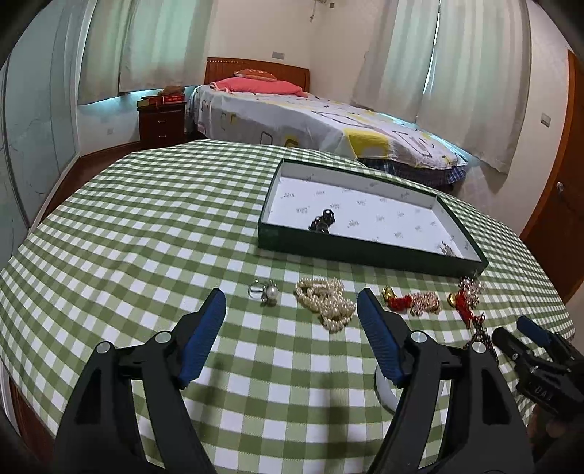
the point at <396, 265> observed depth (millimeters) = 247
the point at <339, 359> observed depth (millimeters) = 157
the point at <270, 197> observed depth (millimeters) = 298
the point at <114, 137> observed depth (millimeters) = 1620
